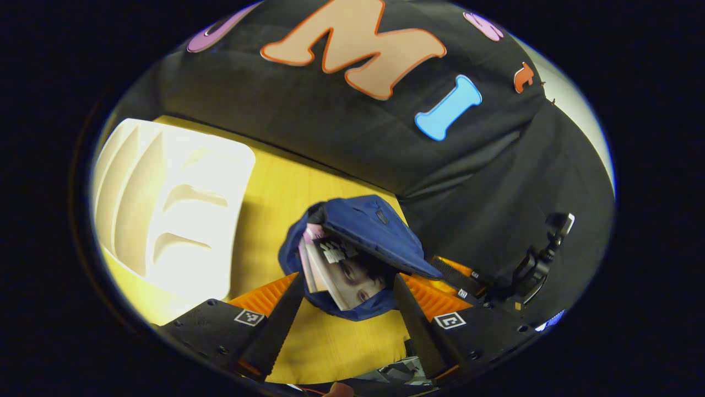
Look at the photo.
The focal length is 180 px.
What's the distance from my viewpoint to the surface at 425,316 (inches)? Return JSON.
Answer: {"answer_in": 3.0}
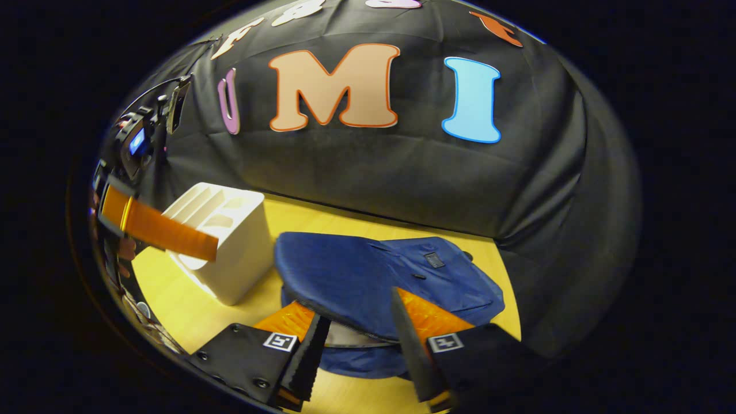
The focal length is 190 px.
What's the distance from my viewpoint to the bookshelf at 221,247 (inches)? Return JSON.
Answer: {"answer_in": 9.1}
